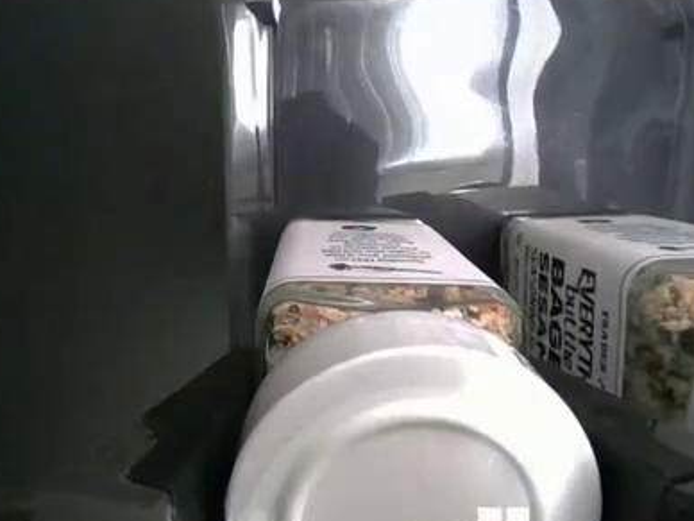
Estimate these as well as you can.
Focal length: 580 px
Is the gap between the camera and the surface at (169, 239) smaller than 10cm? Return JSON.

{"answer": false}

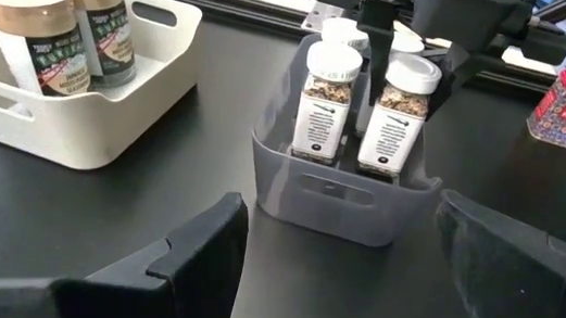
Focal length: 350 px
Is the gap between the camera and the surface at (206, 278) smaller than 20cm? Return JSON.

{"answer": true}

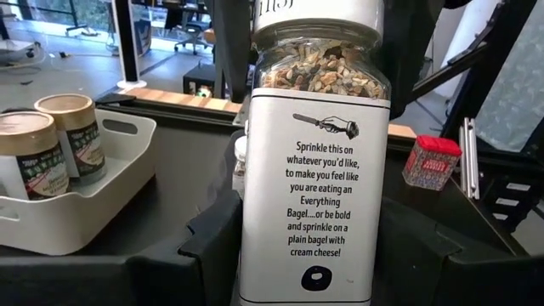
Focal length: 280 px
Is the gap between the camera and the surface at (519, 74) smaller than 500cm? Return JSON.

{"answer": true}

